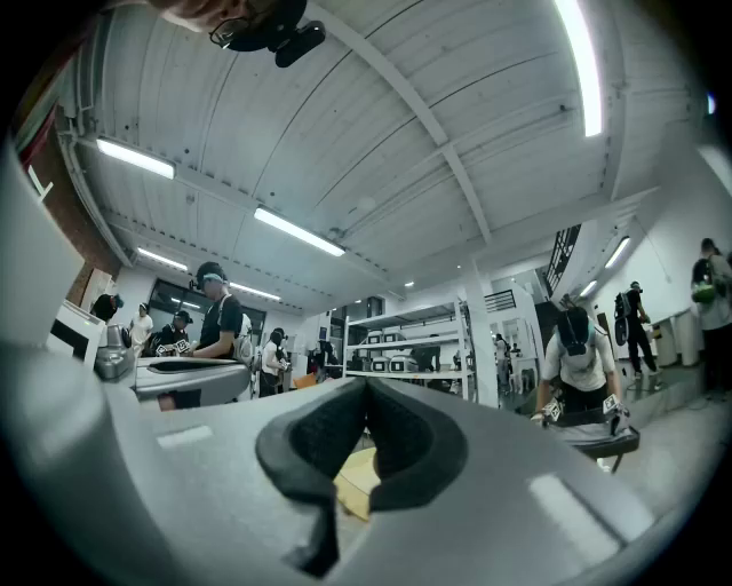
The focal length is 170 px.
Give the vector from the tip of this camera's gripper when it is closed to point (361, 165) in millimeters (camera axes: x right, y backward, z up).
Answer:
(-53, -1375, 1314)

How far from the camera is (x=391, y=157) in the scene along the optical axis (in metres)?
1.394

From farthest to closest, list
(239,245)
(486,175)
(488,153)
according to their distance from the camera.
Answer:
1. (239,245)
2. (486,175)
3. (488,153)

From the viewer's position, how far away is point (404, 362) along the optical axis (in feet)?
7.457

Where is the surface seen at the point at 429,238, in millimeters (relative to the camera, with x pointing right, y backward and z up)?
(937, -2478, 820)

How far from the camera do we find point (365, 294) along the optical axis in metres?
3.947

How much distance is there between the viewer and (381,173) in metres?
1.560

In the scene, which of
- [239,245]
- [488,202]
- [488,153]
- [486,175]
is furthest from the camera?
[239,245]

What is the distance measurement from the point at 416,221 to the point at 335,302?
3212mm

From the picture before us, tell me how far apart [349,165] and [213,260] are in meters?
3.518

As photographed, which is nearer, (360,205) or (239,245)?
(360,205)

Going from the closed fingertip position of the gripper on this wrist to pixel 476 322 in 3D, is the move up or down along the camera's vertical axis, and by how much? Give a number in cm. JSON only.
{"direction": "down", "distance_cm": 34.4}

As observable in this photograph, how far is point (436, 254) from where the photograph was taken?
9.223 feet

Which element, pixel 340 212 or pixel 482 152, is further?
pixel 340 212

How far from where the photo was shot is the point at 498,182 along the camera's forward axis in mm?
1458

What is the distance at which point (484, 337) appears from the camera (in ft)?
6.347

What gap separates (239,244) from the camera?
100.47 inches

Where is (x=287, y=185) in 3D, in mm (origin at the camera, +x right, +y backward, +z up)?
(-905, -1654, 1198)

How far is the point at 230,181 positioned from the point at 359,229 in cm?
176.8

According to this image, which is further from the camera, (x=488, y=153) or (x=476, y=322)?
(x=476, y=322)

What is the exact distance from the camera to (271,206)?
1903 millimetres

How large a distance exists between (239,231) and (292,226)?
51.68 inches

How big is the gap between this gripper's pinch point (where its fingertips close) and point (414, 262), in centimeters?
317.9

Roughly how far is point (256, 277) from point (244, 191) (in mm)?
2466

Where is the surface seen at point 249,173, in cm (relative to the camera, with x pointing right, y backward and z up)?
(-129.7, -144.3, 130.7)

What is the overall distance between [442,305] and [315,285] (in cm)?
298.6

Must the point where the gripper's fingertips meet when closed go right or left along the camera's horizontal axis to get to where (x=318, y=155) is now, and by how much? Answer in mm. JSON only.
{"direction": "left", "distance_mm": 470}
